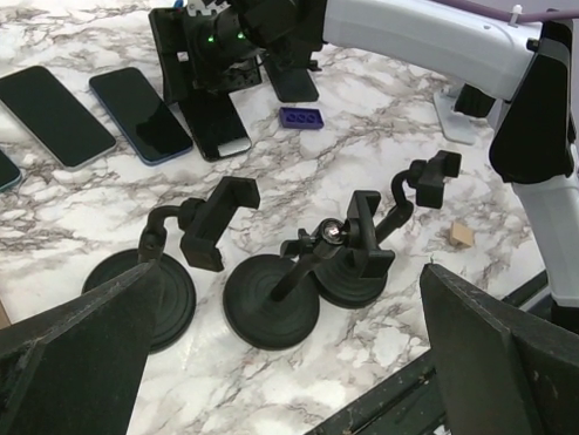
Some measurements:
How far away from the viewer does pixel column 520, row 210 sit (inches)? No need to be exact.
30 in
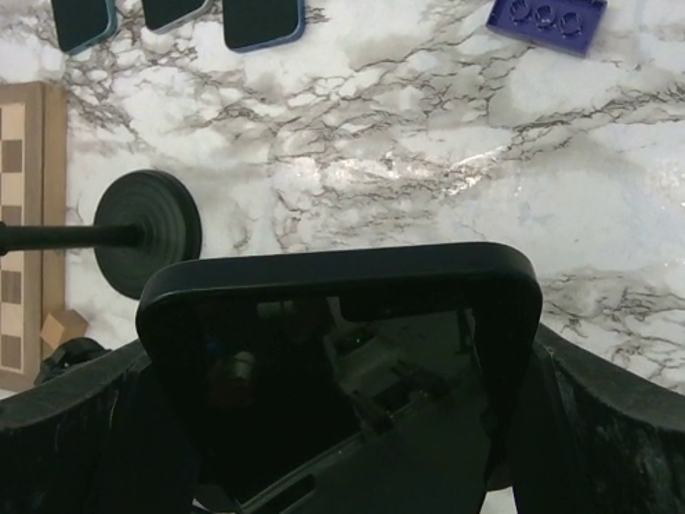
How far away from the viewer does pixel column 374, row 214 sit (inches)? No need to be exact.
15 in
